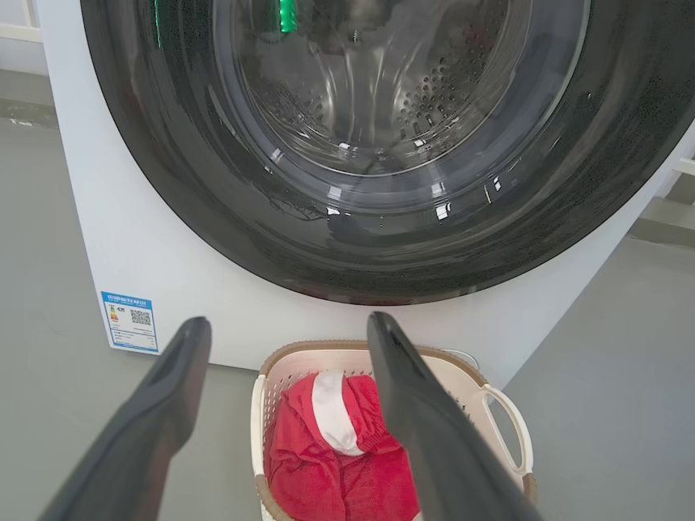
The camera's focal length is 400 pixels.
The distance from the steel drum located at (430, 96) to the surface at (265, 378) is 12.6 in.
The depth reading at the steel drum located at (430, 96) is 13.8 in.
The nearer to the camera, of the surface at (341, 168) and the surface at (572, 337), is the surface at (341, 168).
